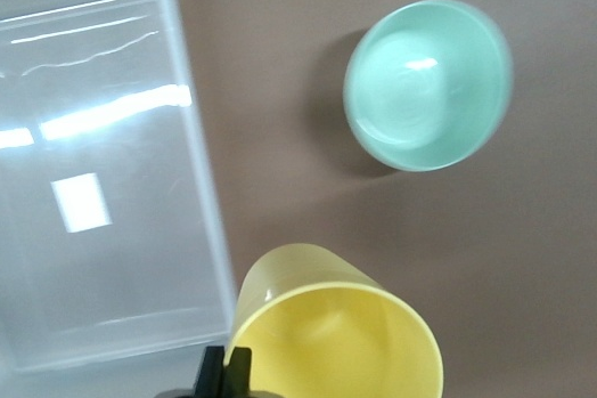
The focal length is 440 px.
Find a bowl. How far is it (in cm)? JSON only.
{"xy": [430, 84], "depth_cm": 36.2}
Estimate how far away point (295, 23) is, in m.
0.35
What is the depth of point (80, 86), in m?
0.35
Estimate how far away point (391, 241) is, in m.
0.39
